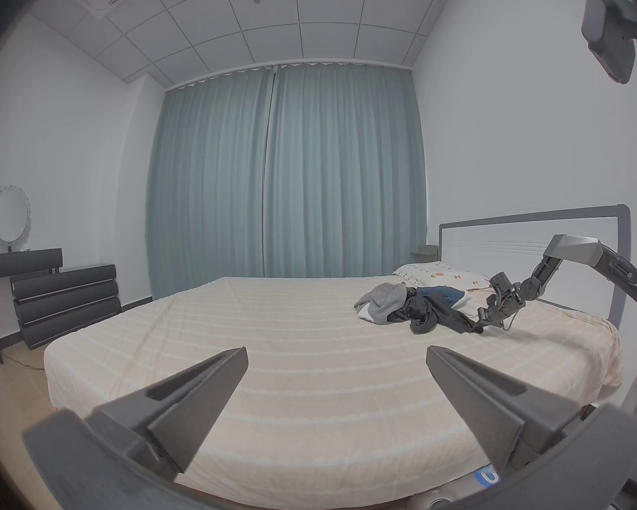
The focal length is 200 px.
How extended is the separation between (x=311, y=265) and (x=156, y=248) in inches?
76.16

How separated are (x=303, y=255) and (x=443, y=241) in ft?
4.326

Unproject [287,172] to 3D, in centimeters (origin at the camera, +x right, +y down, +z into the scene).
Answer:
(-32.2, -82.9, 188.4)

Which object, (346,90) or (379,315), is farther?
(346,90)

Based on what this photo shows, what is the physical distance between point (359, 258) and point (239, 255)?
1.225 metres

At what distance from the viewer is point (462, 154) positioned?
1.188 metres

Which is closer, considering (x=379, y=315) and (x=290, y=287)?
(x=379, y=315)

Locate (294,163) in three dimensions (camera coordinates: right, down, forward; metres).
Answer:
(-0.252, -0.929, 1.874)

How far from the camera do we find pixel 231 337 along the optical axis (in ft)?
1.945

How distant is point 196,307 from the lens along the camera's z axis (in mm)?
853

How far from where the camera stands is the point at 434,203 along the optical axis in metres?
1.710

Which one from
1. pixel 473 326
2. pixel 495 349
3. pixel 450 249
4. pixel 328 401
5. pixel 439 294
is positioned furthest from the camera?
pixel 450 249

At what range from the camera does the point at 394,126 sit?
181.3cm

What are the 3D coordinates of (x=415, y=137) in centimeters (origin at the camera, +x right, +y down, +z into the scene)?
(105.2, -131.4, 181.1)

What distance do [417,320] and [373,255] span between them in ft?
4.261

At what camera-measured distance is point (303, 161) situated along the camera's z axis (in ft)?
6.142

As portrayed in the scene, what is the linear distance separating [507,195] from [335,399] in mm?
1328

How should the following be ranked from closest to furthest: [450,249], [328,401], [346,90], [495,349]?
[328,401], [495,349], [450,249], [346,90]

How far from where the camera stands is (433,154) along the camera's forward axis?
1.619 meters

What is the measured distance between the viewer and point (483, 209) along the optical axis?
1.036m

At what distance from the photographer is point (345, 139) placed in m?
1.842

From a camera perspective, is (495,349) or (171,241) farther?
(171,241)

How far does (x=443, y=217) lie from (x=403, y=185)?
555 mm
